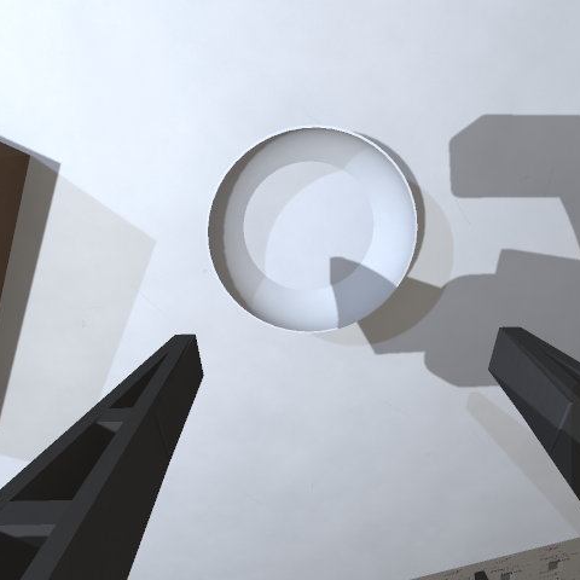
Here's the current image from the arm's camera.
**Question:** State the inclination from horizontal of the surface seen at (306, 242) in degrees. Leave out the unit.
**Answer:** 0

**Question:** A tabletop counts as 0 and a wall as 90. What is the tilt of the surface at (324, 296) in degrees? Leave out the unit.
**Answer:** 41

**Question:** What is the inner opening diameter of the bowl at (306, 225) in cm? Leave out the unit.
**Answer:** 11

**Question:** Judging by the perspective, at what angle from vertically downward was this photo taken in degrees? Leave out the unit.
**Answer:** 24

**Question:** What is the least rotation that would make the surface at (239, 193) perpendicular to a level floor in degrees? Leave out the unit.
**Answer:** 47

